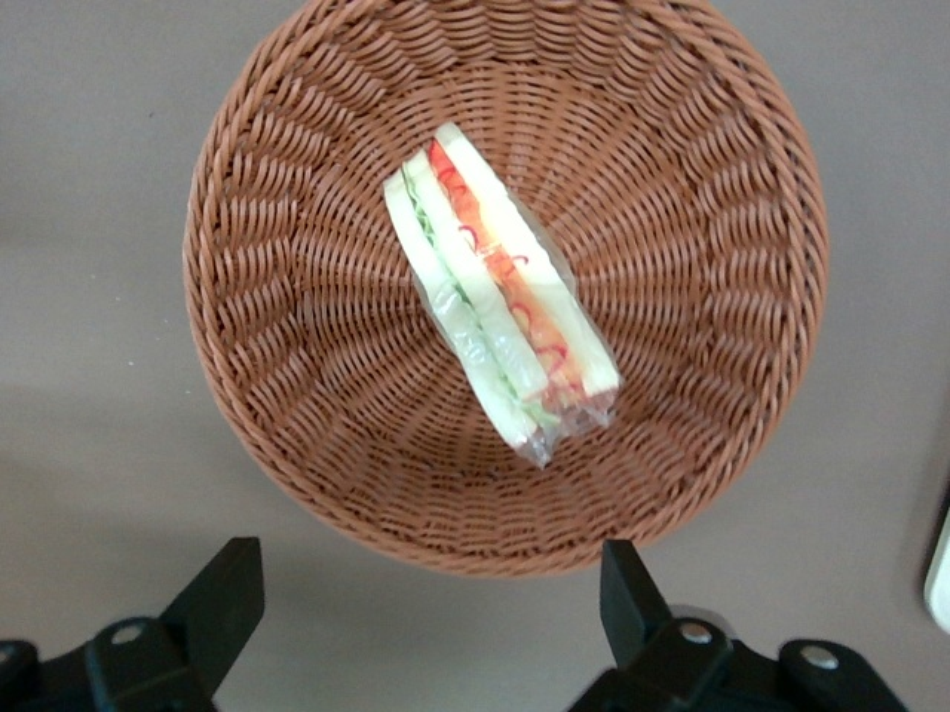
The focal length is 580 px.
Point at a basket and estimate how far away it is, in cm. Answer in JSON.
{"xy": [299, 178], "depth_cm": 28.6}
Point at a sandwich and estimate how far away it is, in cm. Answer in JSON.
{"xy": [498, 304], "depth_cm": 21.7}
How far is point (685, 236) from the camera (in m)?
0.290
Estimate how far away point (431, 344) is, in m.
0.311
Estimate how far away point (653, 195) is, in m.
0.285
